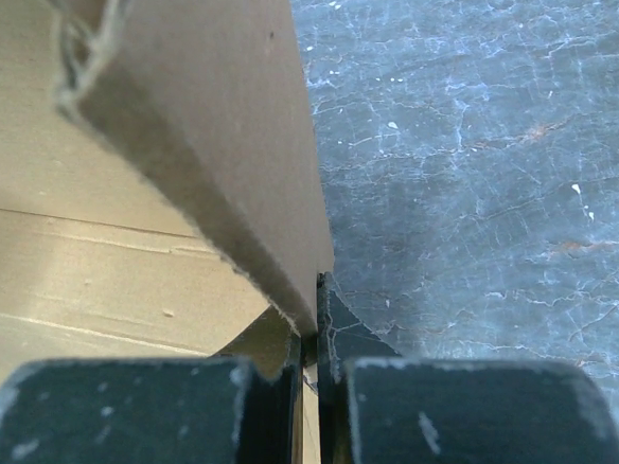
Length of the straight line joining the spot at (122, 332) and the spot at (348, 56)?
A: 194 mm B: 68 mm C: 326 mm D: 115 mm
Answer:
C
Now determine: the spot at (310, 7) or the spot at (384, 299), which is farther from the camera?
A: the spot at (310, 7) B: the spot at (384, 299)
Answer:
A
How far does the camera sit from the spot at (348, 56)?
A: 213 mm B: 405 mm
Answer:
B
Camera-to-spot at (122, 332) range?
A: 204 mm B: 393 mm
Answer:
A
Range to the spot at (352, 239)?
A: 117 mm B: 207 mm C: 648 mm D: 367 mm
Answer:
D
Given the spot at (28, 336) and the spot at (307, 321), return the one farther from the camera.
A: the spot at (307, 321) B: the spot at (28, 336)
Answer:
B
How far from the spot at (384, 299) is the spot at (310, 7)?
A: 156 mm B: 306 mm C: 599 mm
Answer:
B
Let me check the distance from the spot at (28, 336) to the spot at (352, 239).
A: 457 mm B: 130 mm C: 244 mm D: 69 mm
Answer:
C
